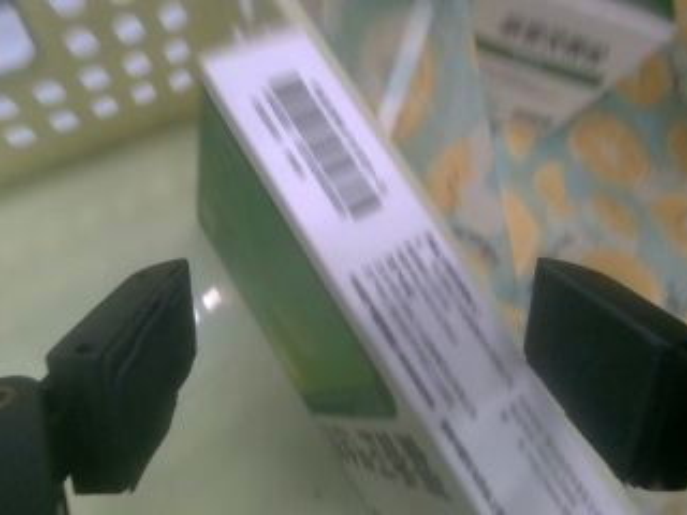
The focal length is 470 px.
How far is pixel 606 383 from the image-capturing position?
0.246 ft

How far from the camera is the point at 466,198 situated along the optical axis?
184 mm

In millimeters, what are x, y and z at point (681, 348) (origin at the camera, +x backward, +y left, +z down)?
(-65, -46, 12)

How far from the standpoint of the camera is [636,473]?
6.9 centimetres

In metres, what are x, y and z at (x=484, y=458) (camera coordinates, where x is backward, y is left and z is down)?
(-0.104, -0.031, 0.044)

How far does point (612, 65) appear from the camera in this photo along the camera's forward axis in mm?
201

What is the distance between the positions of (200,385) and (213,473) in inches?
1.21

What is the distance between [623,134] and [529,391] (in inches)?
8.83

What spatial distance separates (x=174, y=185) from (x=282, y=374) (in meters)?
0.087

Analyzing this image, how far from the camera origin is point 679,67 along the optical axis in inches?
11.41

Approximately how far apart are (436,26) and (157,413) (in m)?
0.157

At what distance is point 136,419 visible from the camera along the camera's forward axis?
2.71 inches

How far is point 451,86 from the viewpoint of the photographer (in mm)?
172

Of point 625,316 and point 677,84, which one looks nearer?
point 625,316

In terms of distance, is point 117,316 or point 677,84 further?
point 677,84

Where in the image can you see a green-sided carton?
(366,267)

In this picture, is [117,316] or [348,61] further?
[348,61]

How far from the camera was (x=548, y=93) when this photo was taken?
0.723ft
